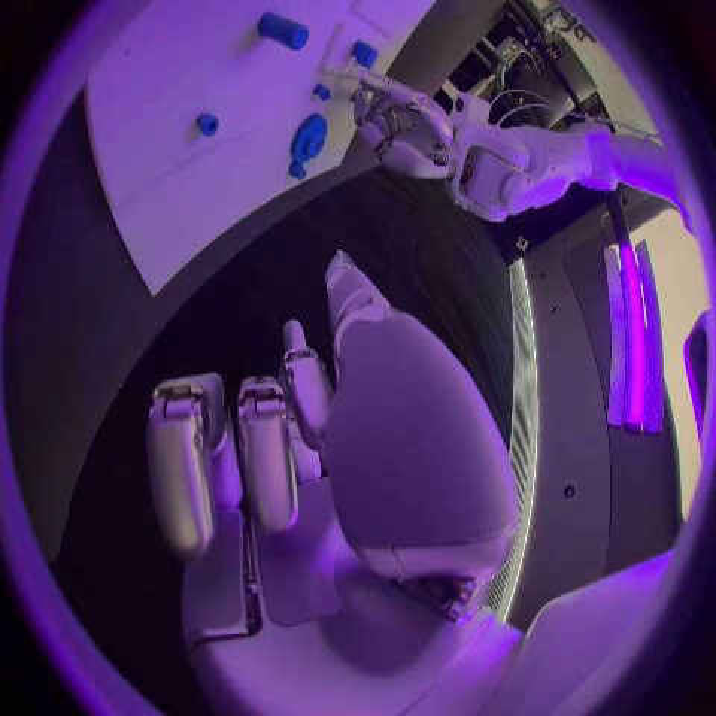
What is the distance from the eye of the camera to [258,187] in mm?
215

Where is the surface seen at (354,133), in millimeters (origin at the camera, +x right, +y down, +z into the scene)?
(4, -350, 302)

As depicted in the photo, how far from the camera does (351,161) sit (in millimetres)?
400

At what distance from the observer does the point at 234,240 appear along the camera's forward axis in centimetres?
26.4

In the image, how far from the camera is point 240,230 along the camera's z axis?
26.1 centimetres

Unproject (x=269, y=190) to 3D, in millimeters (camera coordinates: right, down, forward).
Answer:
(-119, -192, 239)

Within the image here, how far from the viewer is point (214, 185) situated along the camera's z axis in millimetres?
149

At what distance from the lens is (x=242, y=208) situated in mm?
216

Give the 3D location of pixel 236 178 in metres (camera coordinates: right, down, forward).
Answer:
(-0.130, -0.160, 0.170)

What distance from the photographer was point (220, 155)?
13.0 centimetres

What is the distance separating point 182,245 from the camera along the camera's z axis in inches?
6.34

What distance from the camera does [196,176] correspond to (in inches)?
4.80
